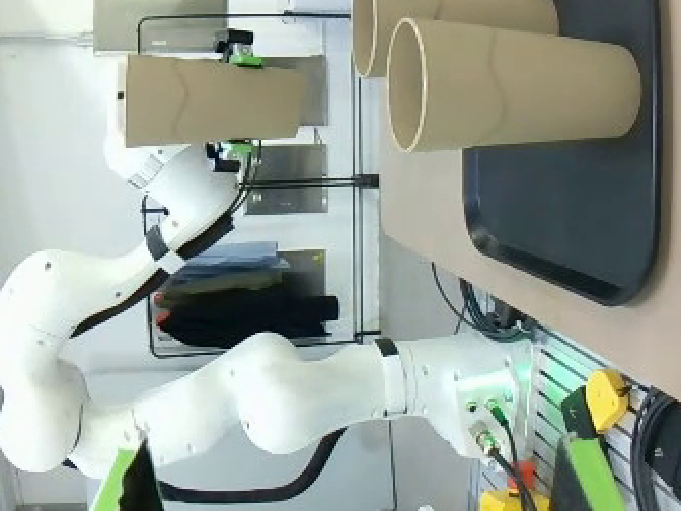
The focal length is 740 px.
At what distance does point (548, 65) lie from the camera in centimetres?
43.9

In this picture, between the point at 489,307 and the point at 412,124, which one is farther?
the point at 489,307

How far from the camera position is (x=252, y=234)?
166.50 inches

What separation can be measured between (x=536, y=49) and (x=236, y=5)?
13.077 feet

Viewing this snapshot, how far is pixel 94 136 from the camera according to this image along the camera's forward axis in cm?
407.5

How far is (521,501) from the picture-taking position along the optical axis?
0.905m

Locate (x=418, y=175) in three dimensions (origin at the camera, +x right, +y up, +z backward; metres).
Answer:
(0.103, 0.106, -0.966)

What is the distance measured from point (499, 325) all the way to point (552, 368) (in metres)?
0.104

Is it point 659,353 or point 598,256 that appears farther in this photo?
point 598,256

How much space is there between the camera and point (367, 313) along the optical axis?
14.340ft

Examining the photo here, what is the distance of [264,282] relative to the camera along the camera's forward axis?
4119 mm

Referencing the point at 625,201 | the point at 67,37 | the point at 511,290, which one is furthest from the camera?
the point at 67,37

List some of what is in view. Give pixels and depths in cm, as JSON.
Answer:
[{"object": "tray", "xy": [611, 155], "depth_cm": 49.8}]

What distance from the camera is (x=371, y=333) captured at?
4384mm

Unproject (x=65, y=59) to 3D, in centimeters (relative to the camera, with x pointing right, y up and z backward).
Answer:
(-161.2, 114.5, -401.2)

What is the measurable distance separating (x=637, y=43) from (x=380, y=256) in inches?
152.67

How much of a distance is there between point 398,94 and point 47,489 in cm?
462.5

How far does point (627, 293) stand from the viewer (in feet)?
1.546
